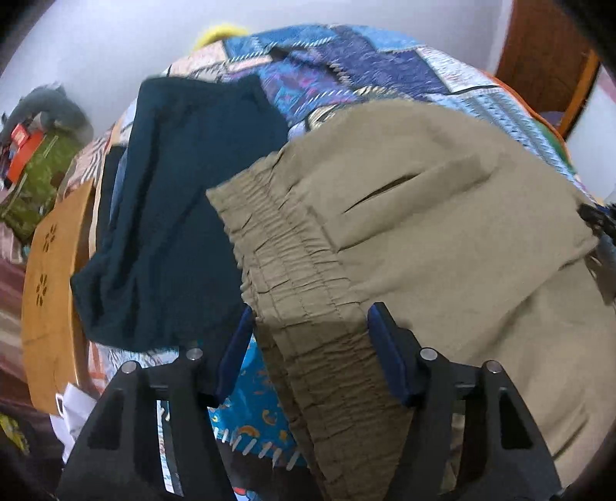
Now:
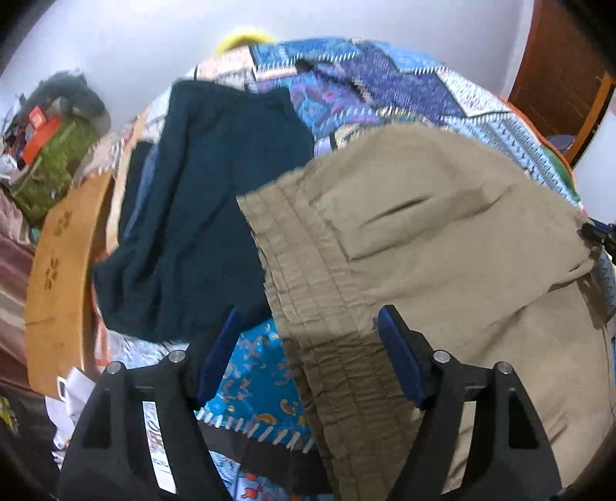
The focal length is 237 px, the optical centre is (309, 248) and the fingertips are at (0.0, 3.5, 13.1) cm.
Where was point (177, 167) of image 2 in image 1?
[146, 168]
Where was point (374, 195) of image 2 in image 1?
[357, 175]
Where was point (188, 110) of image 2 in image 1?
[157, 107]
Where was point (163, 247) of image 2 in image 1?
[137, 251]
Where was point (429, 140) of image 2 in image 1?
[411, 114]
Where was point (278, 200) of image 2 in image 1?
[252, 190]
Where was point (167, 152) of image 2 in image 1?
[136, 153]
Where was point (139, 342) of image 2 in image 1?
[125, 353]
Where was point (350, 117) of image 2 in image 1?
[326, 99]
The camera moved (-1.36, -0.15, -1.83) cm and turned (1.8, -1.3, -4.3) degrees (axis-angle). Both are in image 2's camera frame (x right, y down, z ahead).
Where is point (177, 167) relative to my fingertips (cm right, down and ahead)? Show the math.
Same point in image 1: (146, 168)
Lens distortion: too large to triangulate
Depth by eye ≈ 21.6 cm
Right of the camera ≈ -14.2 cm
Down from the camera ≈ -8.7 cm
From the fingertips = (right, down, depth) − fingertips = (-14.2, -8.7, 21.6) − (0.0, 3.5, 13.1) = (-14.2, -12.2, 8.5) cm
Between the fingers? no
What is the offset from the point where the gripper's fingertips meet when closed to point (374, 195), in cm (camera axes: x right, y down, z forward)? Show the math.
Same point in image 1: (357, 175)
Lens distortion: small
Without the rotation = (357, 175) rotated by (-1.8, 1.3, 4.3) degrees = (367, 187)
Parallax in y = 187 − 195 = -8 px, too small to triangulate
Depth by eye ≈ 16.5 cm
Right of the camera ≈ 4.7 cm
Down from the camera ≈ -3.9 cm
From the fingertips = (right, down, depth) − fingertips = (4.7, -3.9, 16.5) − (0.0, 3.5, 13.1) = (4.7, -7.4, 3.4) cm
Between the fingers? no
